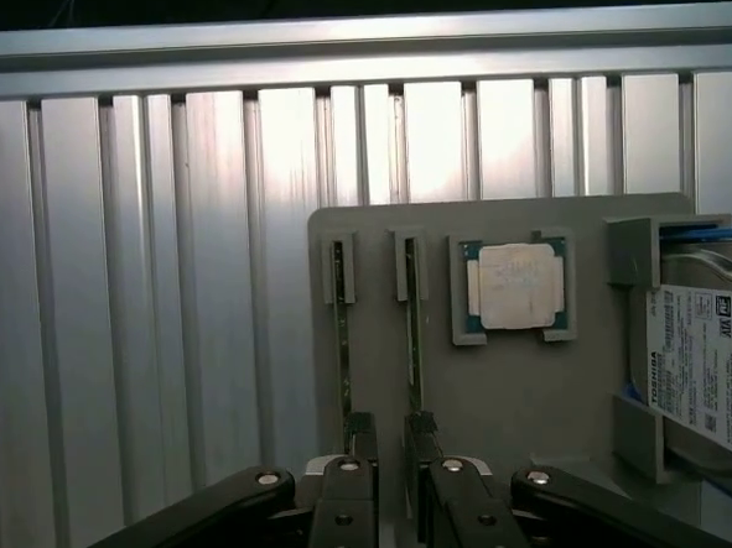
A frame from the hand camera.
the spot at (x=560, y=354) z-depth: 26.2cm
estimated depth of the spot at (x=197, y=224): 26.8cm
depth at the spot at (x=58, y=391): 27.0cm
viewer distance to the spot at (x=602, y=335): 26.2cm
